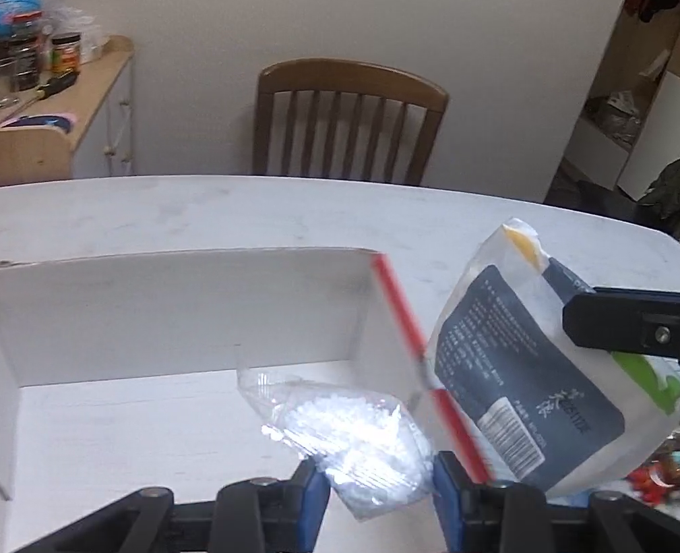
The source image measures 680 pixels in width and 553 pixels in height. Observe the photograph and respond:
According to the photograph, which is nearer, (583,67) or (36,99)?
(36,99)

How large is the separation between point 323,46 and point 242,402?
1.011 metres

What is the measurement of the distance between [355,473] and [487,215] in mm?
573

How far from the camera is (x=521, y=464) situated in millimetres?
184

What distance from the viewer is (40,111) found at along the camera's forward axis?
2.207 feet

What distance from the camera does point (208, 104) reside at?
45.44 inches

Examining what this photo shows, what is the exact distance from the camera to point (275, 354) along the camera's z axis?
377 millimetres

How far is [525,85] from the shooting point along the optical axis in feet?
4.251

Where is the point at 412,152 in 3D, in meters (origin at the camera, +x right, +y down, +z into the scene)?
(0.177, -0.319, 1.246)

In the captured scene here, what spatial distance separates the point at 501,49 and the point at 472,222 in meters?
0.842

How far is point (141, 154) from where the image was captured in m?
1.188

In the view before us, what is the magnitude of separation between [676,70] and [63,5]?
2.808 m

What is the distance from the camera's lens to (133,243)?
483mm

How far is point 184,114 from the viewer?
3.788 feet

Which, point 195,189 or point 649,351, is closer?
point 649,351

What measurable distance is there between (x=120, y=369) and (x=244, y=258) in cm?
12.9

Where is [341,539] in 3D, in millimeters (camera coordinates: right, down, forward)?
(-2, 158, 275)

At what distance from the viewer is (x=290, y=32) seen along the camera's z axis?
42.87 inches

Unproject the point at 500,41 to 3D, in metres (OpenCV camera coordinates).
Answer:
(0.408, -0.642, 1.196)

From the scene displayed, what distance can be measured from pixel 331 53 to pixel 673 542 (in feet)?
4.056

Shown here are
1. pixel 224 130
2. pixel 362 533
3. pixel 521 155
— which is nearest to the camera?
pixel 362 533

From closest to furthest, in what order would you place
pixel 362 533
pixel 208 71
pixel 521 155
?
pixel 362 533, pixel 208 71, pixel 521 155

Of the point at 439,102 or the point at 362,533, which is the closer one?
the point at 362,533
